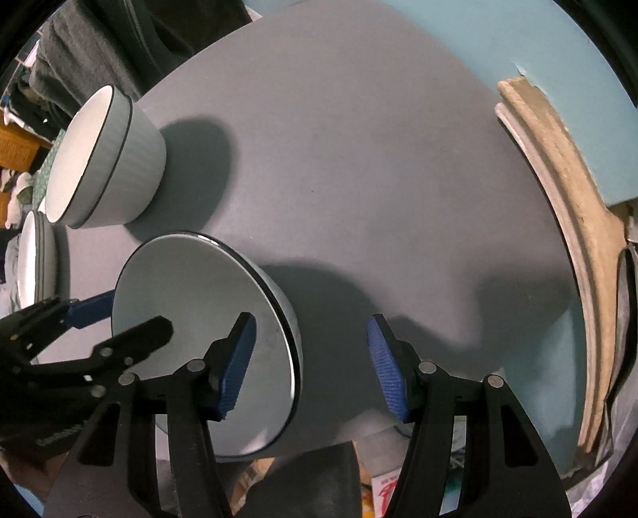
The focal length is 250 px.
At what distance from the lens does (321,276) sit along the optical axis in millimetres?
128

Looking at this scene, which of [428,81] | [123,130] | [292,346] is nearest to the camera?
[292,346]

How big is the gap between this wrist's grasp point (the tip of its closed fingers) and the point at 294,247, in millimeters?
44

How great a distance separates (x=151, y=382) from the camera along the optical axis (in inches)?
2.52

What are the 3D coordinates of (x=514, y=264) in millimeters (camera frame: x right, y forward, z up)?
(118, 105, -3)

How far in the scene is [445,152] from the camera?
11.7 cm

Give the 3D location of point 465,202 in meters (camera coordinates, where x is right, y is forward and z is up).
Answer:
(0.086, 0.114, 0.031)

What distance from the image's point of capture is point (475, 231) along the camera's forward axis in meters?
0.112

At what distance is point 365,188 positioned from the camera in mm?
126

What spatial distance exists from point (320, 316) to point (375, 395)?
55 millimetres

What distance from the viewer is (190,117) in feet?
0.514

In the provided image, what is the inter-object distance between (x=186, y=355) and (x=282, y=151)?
0.132 m

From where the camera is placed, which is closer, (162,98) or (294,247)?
(294,247)

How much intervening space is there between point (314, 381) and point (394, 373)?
6.5cm

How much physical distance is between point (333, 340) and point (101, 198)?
15.7 centimetres

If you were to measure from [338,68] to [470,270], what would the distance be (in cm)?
15.6

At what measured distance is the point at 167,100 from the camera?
6.57 inches

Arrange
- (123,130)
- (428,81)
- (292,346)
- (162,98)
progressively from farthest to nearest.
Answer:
(162,98) → (428,81) → (123,130) → (292,346)

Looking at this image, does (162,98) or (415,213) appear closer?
(415,213)

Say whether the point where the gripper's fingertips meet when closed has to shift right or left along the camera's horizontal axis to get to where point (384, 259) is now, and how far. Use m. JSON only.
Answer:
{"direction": "right", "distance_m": 0.037}

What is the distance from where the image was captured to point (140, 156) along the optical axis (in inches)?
4.75

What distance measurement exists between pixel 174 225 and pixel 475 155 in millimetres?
200

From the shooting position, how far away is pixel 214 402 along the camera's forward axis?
6.1cm

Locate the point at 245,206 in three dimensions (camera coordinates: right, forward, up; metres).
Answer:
(-0.038, 0.140, 0.031)

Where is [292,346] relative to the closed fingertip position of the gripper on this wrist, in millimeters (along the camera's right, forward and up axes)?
(-7, -52, 8)

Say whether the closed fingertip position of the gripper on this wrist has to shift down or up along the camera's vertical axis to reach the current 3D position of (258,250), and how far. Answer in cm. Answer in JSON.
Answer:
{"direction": "up", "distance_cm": 4.2}
